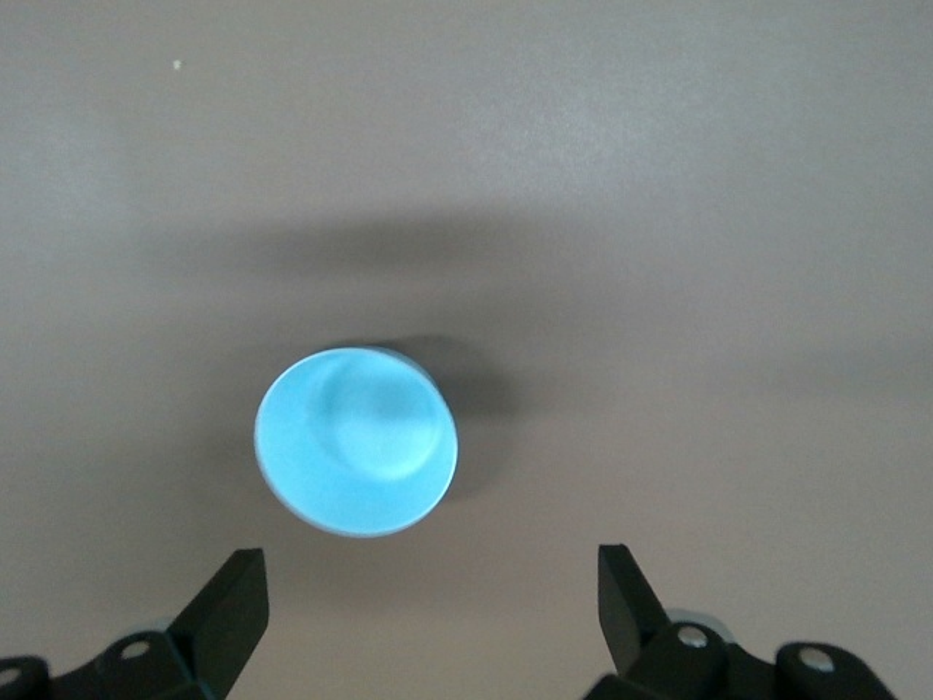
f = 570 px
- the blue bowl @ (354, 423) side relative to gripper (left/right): left
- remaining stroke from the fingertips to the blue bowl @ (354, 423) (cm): 19.8
